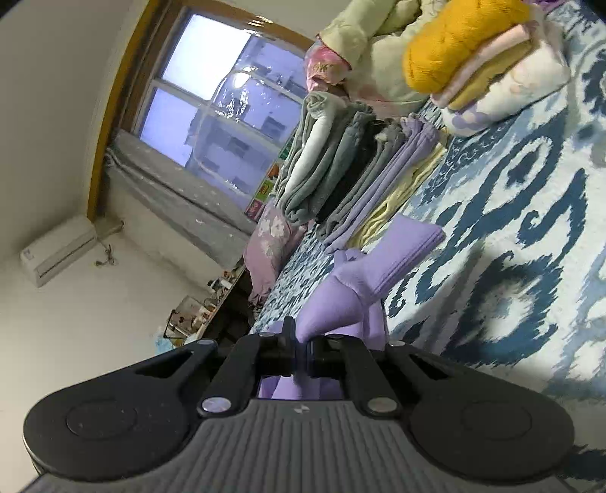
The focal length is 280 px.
Between the surface at x=286, y=46 and the surface at x=88, y=221, the one closer to the camera is the surface at x=286, y=46.
Between the surface at x=150, y=157 and the surface at x=197, y=306, the one closer to the camera is the surface at x=150, y=157.
Between the surface at x=239, y=297 and the surface at x=130, y=348, the one closer to the camera is the surface at x=130, y=348.
Along the camera's viewing axis, the surface at x=188, y=107 is one hundred seventy-seven centimetres out.
